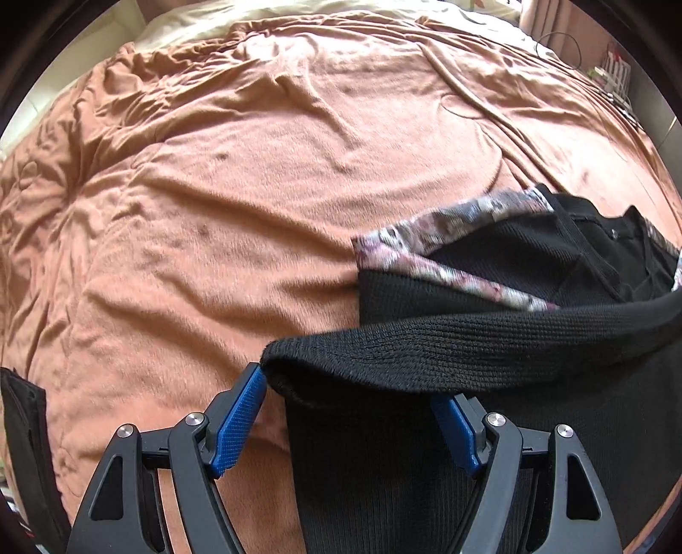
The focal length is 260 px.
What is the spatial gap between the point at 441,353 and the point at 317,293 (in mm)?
70

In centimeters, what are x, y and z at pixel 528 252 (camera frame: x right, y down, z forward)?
(11.2, -2.6, 12.7)

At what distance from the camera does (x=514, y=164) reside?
176 millimetres

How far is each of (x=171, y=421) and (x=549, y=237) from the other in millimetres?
250

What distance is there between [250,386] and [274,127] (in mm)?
229

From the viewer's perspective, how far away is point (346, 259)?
0.144 m

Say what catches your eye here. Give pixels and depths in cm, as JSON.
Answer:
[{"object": "rust-coloured blanket", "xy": [256, 192], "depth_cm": 17.2}]

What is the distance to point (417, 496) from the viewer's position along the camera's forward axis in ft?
0.293

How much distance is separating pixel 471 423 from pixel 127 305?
0.204 meters

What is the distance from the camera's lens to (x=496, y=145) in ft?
0.606

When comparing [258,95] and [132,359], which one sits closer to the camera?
[132,359]

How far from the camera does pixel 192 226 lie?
16.5 centimetres

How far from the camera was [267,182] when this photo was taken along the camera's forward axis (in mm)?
177

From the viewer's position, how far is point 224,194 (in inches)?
6.45

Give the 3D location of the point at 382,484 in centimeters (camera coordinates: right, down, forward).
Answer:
(1.8, 8.4, 9.3)

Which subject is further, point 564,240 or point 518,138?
point 518,138

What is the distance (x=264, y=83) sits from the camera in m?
0.218

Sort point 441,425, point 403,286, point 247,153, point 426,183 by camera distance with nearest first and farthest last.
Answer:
point 441,425, point 403,286, point 426,183, point 247,153
